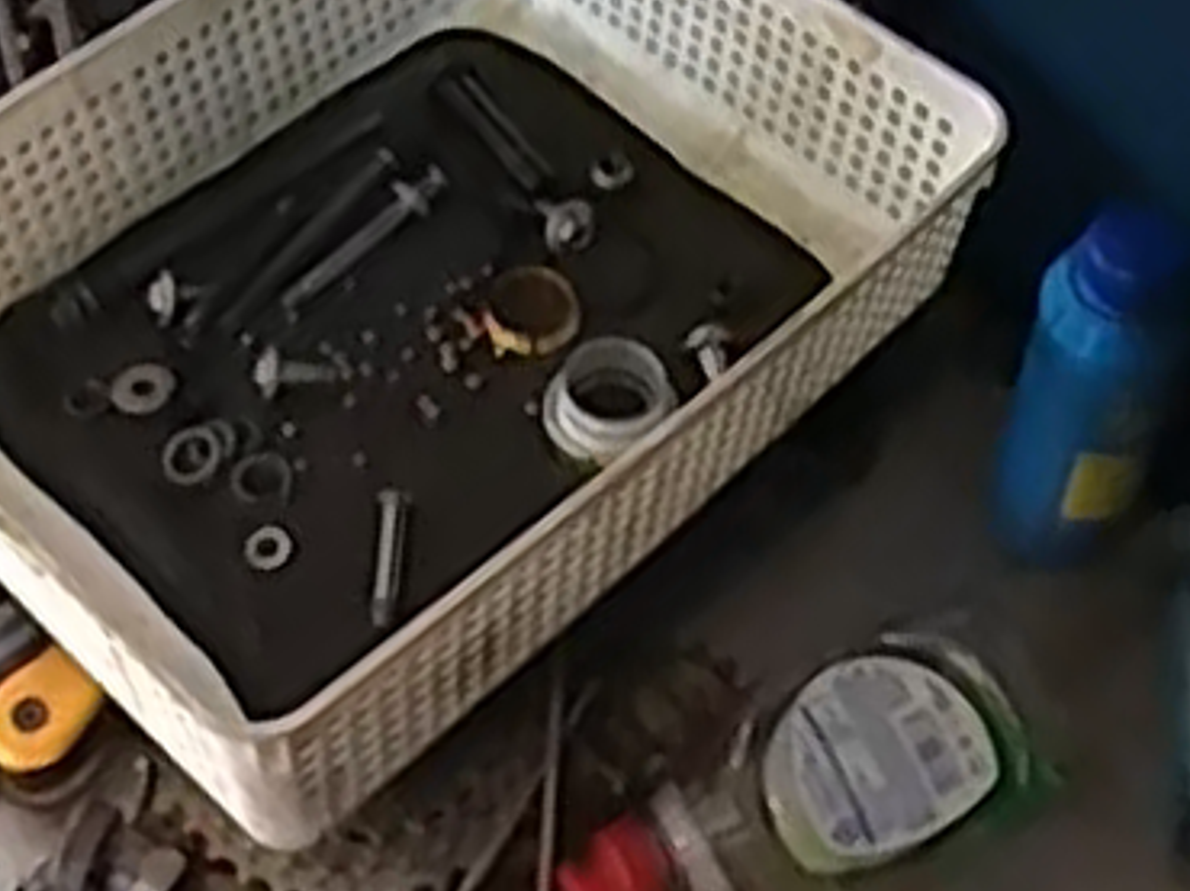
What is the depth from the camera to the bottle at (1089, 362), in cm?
63.7
